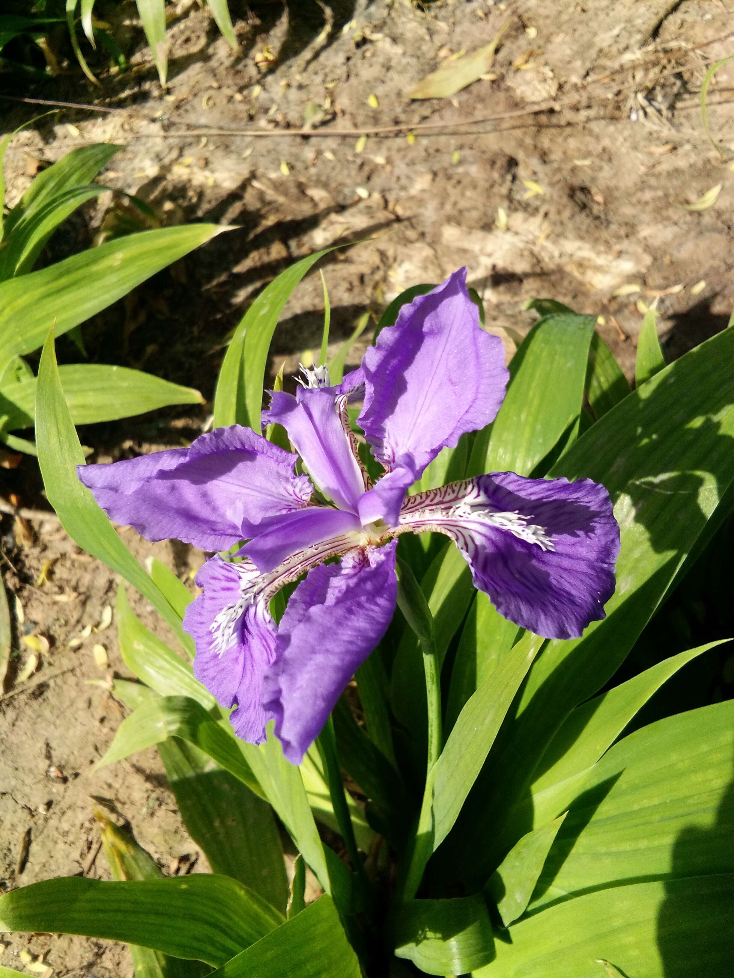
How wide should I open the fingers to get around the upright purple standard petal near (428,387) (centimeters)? Close to 2.5 centimetres.
